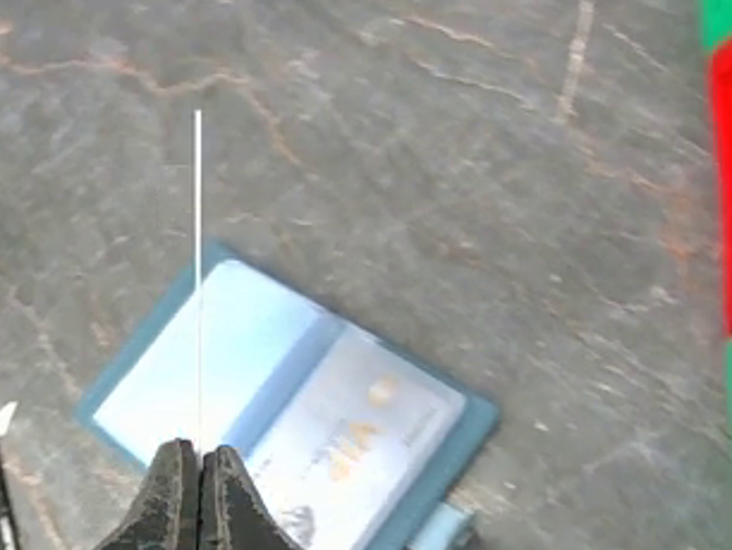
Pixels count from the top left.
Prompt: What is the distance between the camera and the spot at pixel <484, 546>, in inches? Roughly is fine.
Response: That's 14 inches.

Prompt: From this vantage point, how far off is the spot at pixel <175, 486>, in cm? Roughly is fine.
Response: Looks like 12 centimeters.

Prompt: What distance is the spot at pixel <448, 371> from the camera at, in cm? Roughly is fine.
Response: The spot at pixel <448, 371> sits about 38 centimeters away.

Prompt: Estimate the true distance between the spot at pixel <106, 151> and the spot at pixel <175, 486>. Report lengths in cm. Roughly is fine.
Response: The distance is about 39 centimeters.

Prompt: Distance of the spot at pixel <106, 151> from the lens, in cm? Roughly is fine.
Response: Its depth is about 48 centimeters.

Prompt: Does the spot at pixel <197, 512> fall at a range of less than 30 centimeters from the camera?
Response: Yes.

